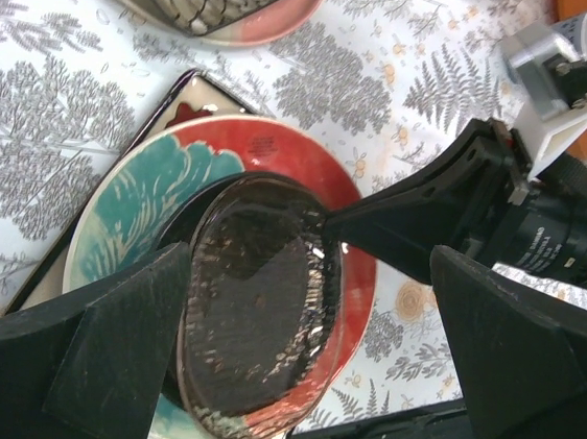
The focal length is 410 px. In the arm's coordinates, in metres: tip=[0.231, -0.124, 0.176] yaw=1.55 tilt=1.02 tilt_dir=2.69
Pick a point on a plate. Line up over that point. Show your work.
Plate: at (207, 149)
Where the gripper would land: (218, 238)
Offset right in the image ≈ 0.007 m (measured parallel to the ground, though from here the point appears left of the landing spot)
Offset up in the image ≈ 0.054 m
Image right, in the arm's axes = (cos(yaw), sin(yaw)) = (cos(1.55), sin(1.55)) = (0.021, 1.000)
Image up, in the arm's axes = (-sin(yaw), cos(yaw)) = (-1.000, 0.021)
Move = offset right × image right + offset up × image up = 0.007 × (0.021, 1.000) + 0.054 × (-1.000, 0.021) = (-0.054, 0.008) m
Goal = tip + move = (0.231, -0.124) + (-0.054, 0.008) = (0.177, -0.116) m
Length of the move = √((-0.054)² + 0.008²) = 0.055 m
Lined up before moving (within 0.02 m)? 0.055 ≥ 0.02, so no
